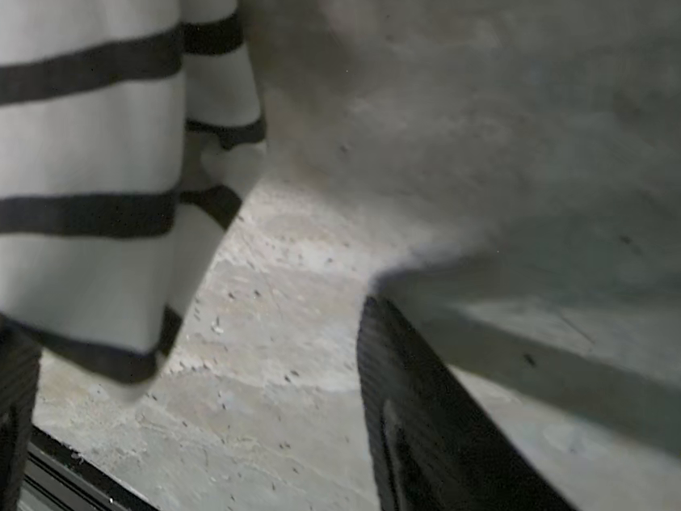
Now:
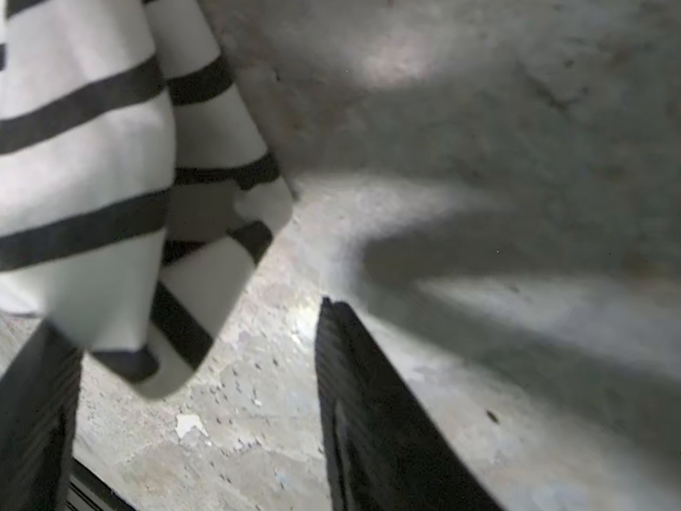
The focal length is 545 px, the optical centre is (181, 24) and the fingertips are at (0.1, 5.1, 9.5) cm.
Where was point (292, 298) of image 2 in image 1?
[307, 230]
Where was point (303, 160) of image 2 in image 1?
[384, 78]
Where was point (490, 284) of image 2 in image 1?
[594, 232]
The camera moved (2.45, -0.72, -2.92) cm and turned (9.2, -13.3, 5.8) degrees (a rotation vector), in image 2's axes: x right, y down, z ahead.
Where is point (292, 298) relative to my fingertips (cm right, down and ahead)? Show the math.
Match in image 1: (307, 230)
Lens distortion: small
With the camera's turn undone = (307, 230) rotated by (-9.2, 13.3, -5.8) degrees = (498, 340)
Shift in x = 498 − 292 = 206 px
Pixels from centre = 498 − 181 = 317 px
Depth = (focal length × move right − pixels from centre × move ahead) ÷ shift = (545 × 2.45 − 317 × (-2.92)) ÷ 206 = (1335.25 − (-925.64)) ÷ 206 = 2260.89 ÷ 206 = 11.0 cm
Right of the camera ≈ 2.2 cm
Down from the camera ≈ 5.2 cm
Offset = (right, down, depth) − fingertips = (2.2, 5.2, 11.0) − (0.1, 5.1, 9.5) = (2.1, 0.1, 1.5) cm
Between the fingers? maybe
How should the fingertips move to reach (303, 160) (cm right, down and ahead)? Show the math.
Match in image 1: (384, 78)
Lens distortion: small
With the camera's turn undone = (384, 78) rotated by (-9.2, 13.3, -5.8) degrees = (564, 150)
Shift in x = 564 − 303 = 261 px
Pixels from centre = 564 − 181 = 383 px
Depth = (focal length × move right − pixels from centre × move ahead) ÷ shift = (545 × 2.45 − 383 × (-2.92)) ÷ 261 = (1335.25 − (-1118.36)) ÷ 261 = 2453.61 ÷ 261 = 9.4 cm
Right of the camera ≈ 2.1 cm
Down from the camera ≈ 2.2 cm
Offset = (right, down, depth) − fingertips = (2.1, 2.2, 9.4) − (0.1, 5.1, 9.5) = (2.0, -2.9, -0.1) cm
Between the fingers? no
